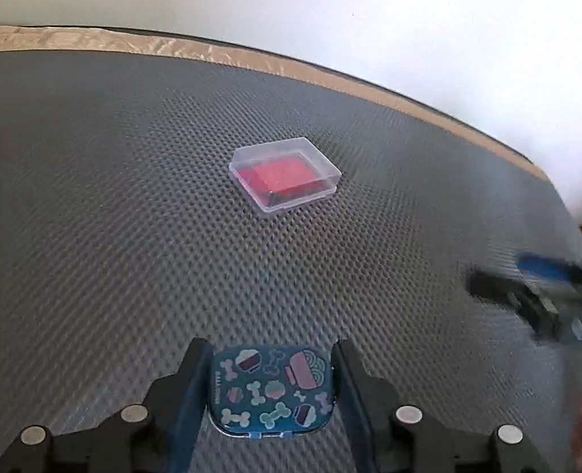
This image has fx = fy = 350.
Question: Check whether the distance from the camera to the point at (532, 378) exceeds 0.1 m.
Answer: Yes

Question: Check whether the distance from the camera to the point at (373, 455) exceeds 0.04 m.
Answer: Yes

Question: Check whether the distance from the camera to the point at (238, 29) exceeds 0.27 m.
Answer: Yes

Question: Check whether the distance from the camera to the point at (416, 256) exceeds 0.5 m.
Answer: No

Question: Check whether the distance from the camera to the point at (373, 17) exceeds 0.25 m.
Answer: Yes

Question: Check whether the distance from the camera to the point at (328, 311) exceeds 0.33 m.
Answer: No

